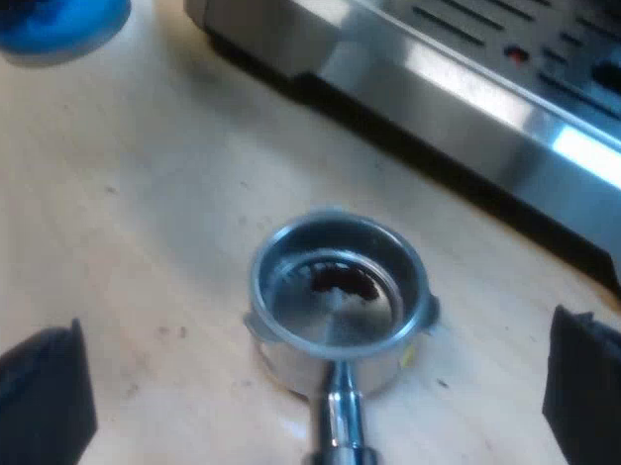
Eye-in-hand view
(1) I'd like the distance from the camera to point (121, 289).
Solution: 9.3 inches.
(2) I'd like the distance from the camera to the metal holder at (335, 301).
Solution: 8.6 inches.
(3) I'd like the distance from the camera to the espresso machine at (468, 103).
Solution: 9.3 inches.
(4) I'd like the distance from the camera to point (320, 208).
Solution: 10.4 inches.
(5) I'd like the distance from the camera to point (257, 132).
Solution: 11.5 inches.
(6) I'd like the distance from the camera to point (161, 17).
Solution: 13.3 inches.
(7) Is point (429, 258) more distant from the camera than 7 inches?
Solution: Yes.
